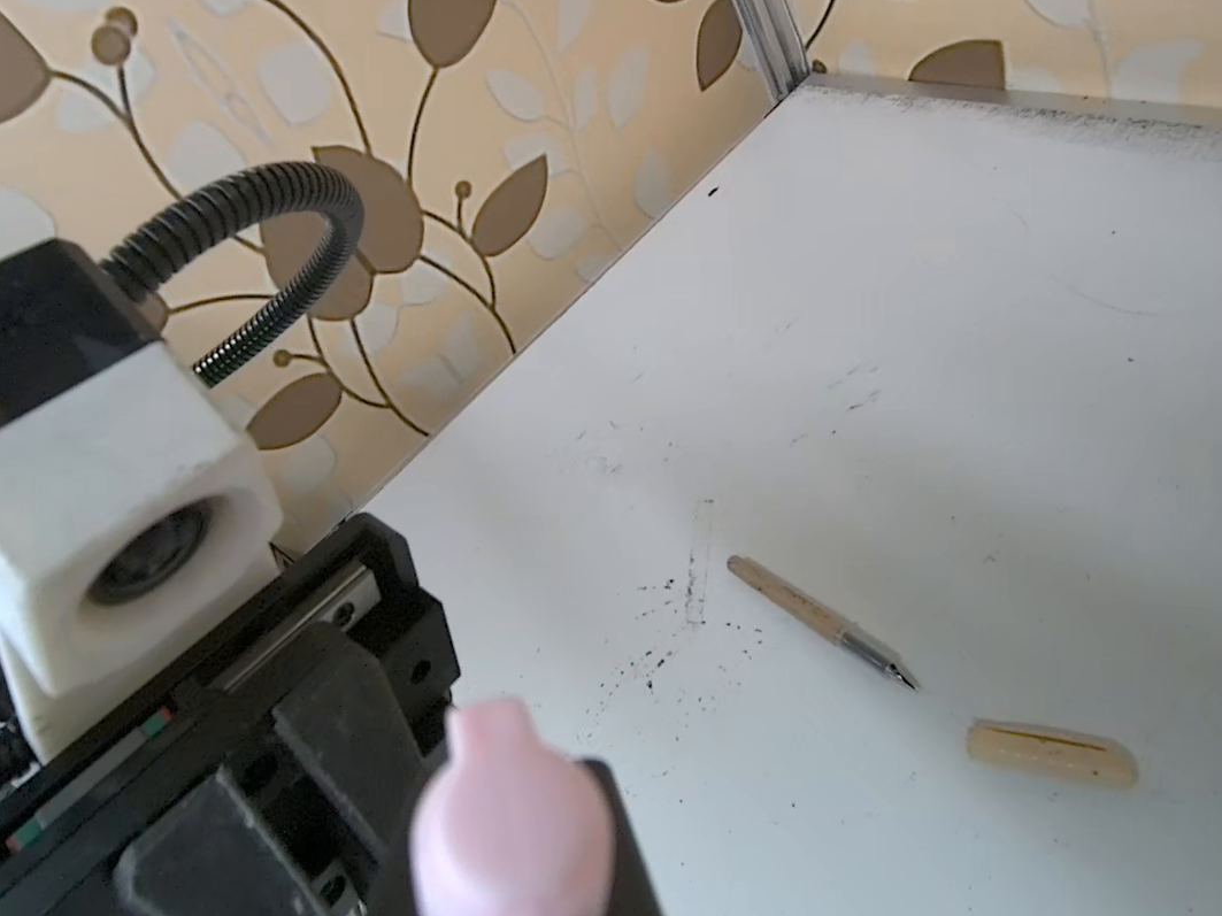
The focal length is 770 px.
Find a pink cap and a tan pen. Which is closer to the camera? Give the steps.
Pink cap: at (527, 907), depth ≈ 5.9 cm
Tan pen: at (779, 591), depth ≈ 44.1 cm
Compare the depths: 5.9 < 44.1
Answer: pink cap
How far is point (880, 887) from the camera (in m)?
0.34
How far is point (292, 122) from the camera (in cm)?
67.3
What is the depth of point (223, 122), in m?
0.65
